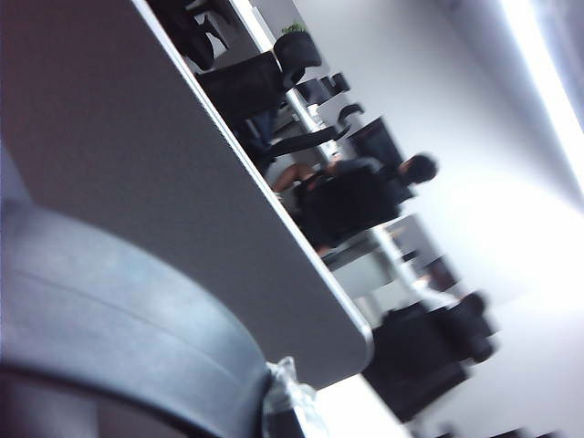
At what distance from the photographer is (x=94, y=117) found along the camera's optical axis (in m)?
0.306

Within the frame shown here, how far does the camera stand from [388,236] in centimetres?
383.7

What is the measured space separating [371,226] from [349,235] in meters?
0.188

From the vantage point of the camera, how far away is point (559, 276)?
13.651 ft

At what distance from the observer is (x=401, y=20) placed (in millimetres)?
4462

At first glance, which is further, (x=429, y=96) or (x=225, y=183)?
(x=429, y=96)

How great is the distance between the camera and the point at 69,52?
290 mm

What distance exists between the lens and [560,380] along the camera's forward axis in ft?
10.960

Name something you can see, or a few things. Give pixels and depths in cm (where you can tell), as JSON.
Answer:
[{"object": "partition", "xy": [138, 137], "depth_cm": 30.9}, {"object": "seated person", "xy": [420, 169], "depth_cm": 275.9}, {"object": "watering can", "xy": [101, 319]}]

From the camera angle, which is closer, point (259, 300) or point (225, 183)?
point (225, 183)

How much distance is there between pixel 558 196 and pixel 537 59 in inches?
55.63

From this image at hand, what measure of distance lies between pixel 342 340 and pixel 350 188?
2599mm

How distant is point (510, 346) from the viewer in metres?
3.764

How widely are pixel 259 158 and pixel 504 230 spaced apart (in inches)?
117.41

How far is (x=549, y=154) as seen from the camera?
4.177 metres

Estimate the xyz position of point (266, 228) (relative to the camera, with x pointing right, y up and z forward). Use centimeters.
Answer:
(-2.4, -0.9, 32.8)

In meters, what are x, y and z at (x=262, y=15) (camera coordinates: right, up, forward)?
(-0.285, 1.647, 3.402)

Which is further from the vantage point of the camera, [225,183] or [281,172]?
[281,172]
